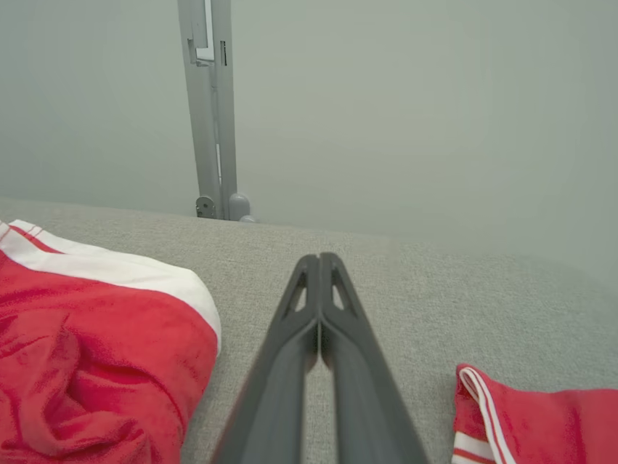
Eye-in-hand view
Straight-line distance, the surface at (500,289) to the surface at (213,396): 9.8 inches.
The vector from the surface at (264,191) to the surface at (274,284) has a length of 13.4 inches.
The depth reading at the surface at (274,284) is 11.0 inches.
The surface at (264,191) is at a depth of 23.6 inches.
